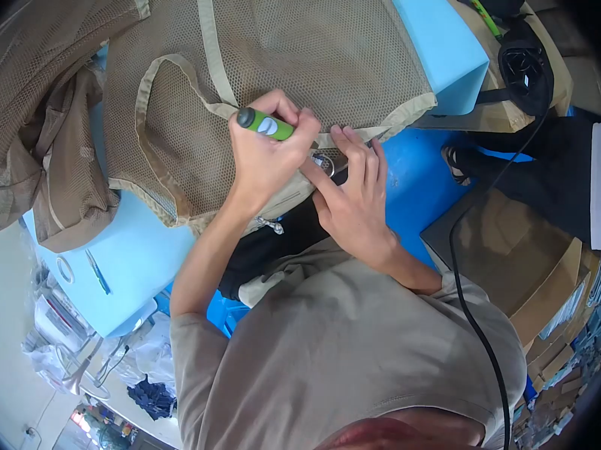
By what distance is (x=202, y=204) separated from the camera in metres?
0.305

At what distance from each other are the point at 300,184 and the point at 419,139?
969mm

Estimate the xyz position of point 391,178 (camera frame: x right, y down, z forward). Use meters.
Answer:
(0.428, -0.216, 1.009)

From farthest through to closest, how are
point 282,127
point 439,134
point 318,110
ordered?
point 439,134 > point 318,110 > point 282,127

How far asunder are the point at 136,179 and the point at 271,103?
0.781 feet

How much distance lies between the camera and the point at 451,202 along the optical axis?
1034 mm

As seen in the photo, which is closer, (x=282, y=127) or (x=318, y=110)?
(x=282, y=127)

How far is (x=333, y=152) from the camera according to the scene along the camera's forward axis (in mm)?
276

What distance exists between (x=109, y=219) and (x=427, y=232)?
1244mm

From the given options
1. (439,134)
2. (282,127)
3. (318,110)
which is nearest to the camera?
(282,127)

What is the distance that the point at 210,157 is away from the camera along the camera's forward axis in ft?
0.933

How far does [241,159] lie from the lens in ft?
0.736

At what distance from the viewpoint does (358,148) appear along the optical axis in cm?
24.0

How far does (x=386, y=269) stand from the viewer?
1.007 ft

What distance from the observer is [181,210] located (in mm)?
265

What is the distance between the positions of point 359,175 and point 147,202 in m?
0.301

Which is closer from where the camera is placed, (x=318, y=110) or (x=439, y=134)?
(x=318, y=110)

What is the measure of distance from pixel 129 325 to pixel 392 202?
130.0 centimetres

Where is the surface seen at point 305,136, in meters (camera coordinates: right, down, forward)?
(0.005, -0.085, 0.211)

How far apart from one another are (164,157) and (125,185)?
0.083 metres

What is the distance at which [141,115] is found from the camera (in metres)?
0.241

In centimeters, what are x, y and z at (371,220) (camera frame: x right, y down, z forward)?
(9.1, -0.5, 28.6)
